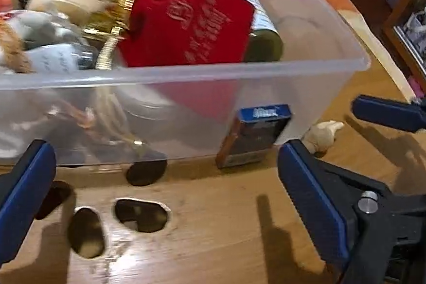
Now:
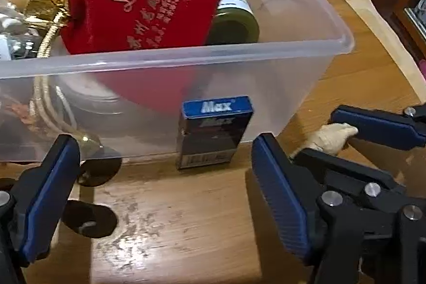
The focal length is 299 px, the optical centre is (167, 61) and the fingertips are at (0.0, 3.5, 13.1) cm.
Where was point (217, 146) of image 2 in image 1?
[256, 147]
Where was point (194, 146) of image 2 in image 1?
[240, 146]
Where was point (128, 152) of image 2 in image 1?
[172, 154]
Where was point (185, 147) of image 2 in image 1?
[232, 148]
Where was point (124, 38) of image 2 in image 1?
[182, 53]
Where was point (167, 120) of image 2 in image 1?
[211, 126]
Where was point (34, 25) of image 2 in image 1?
[91, 36]
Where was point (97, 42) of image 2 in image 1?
[157, 55]
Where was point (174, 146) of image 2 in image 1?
[216, 148]
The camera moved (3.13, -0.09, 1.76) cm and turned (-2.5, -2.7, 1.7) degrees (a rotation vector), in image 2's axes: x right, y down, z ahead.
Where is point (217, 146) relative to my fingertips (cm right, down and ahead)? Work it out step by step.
In image 1: (256, 147)
Lens distortion: too large to triangulate
Estimated depth ≈ 12.2 cm
Right of the camera = (x - centre x) × depth / focal length = (217 - 167) × 12.2 / 299 = 2.0 cm
Down from the camera = (y - centre y) × depth / focal length = (146 - 61) × 12.2 / 299 = 3.5 cm
From the fingertips = (right, down, depth) - fingertips = (2.0, 3.5, 12.2) - (0.0, 3.5, 13.1) = (2.0, 0.0, -0.9) cm
If I closed now, would that point be between the fingertips? maybe
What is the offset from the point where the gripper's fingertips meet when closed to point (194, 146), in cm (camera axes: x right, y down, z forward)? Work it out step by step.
In image 1: (240, 146)
Lens distortion: small
With the camera's turn undone = (240, 146) rotated by (2.5, 2.7, -1.7) degrees = (257, 131)
Shift in x = 257 - 194 = 63 px
Pixels from centre = 257 - 167 = 90 px
Depth = (focal length × move right - pixels from centre × move ahead) / shift = (299 × 3.13 - 90 × 1.76) / 63 = (935.87 - 158.4) / 63 = 777.47 / 63 = 12.3 cm
Right of the camera = (x - centre x) × depth / focal length = (194 - 167) × 12.3 / 299 = 1.1 cm
Down from the camera = (y - centre y) × depth / focal length = (146 - 61) × 12.3 / 299 = 3.5 cm
From the fingertips = (right, down, depth) - fingertips = (1.1, 3.5, 12.3) - (0.0, 3.5, 13.1) = (1.1, 0.0, -0.8) cm
If I closed now, would that point be between the fingertips? yes
